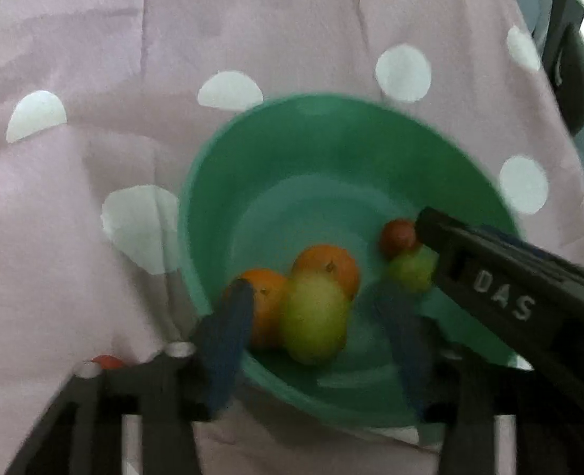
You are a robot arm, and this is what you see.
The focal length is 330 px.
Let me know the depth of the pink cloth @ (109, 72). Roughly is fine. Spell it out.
Two hundred forty-six millimetres
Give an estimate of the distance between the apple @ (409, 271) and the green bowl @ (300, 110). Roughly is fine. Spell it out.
One hundred twenty-eight millimetres
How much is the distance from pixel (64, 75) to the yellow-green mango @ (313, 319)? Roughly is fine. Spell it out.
Three hundred millimetres
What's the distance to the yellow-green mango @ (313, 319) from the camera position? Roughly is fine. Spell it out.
One hundred fifty millimetres
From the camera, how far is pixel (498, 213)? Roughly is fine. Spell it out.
One hundred ninety-one millimetres
